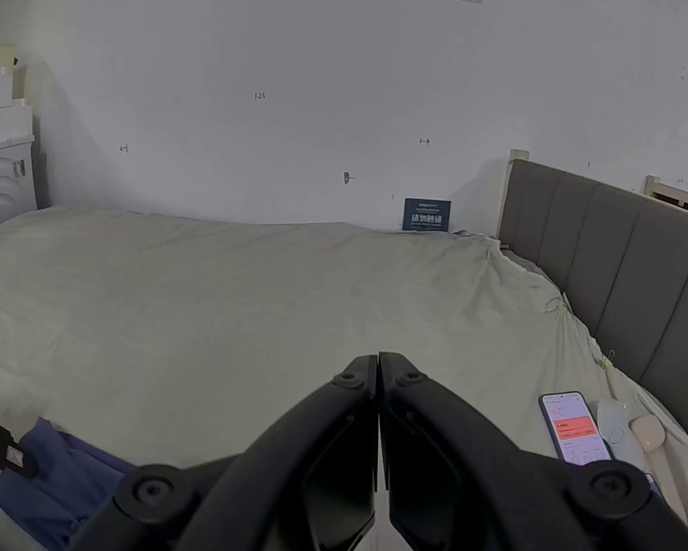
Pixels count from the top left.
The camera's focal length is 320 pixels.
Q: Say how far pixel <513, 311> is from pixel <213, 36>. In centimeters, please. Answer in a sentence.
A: A string stretched from pixel <513, 311> to pixel <213, 36> would measure 131.4 cm.
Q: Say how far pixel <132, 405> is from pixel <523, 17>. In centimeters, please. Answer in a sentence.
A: A string stretched from pixel <132, 405> to pixel <523, 17> would measure 153.6 cm.
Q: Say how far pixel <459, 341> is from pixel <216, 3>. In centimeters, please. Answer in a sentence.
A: A string stretched from pixel <459, 341> to pixel <216, 3> would measure 134.7 cm.
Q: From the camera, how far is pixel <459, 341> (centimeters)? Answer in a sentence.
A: Pixel <459, 341> has a depth from the camera of 55.7 cm.
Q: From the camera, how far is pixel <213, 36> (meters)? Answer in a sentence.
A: Along the camera's viewing axis, pixel <213, 36> is 0.911 m out.
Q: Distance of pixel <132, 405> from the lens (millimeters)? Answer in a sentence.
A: The camera is separated from pixel <132, 405> by 394 mm.
